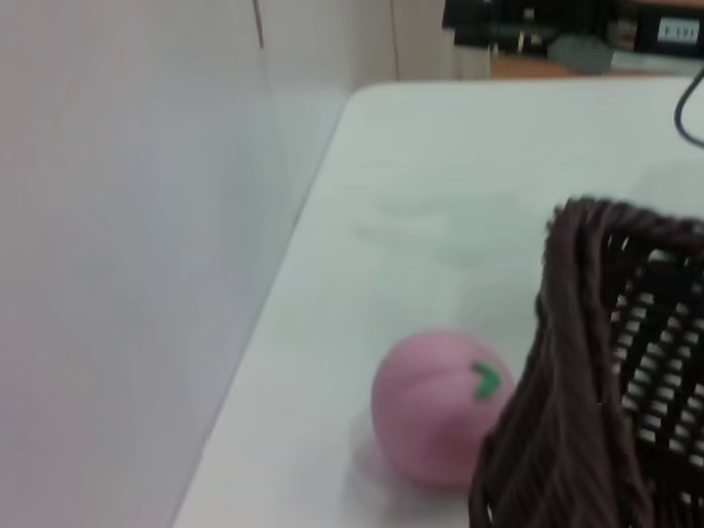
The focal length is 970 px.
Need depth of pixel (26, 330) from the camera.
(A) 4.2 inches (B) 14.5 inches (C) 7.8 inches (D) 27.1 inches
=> (B)
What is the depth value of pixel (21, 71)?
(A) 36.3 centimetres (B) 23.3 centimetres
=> (A)
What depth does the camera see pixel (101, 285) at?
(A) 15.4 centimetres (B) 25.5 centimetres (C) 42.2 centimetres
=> (C)
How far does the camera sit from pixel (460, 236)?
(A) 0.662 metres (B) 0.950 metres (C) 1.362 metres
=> (A)
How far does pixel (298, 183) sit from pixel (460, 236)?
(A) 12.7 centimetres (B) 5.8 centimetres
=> (A)
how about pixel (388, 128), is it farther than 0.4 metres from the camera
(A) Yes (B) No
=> (A)
